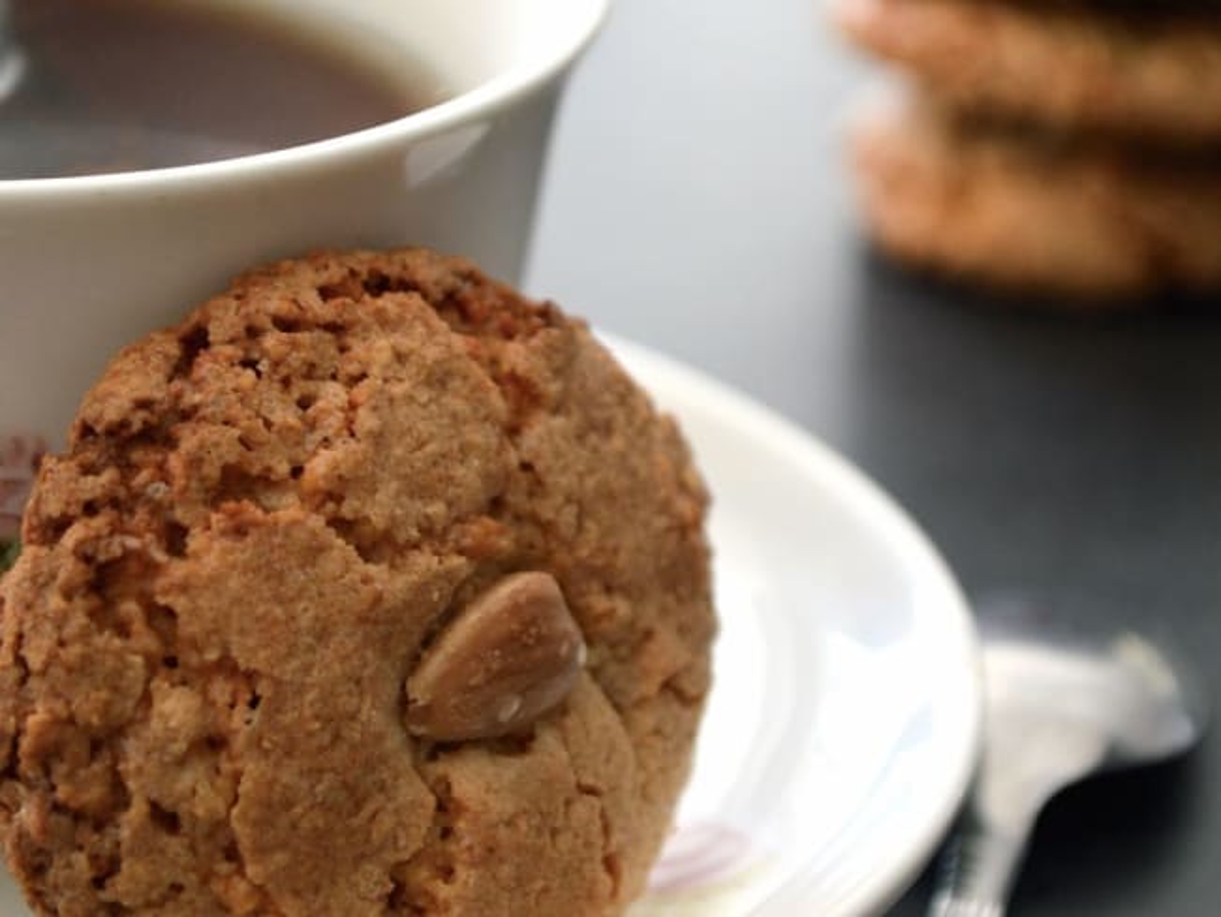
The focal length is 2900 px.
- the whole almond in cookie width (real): 1.2 cm
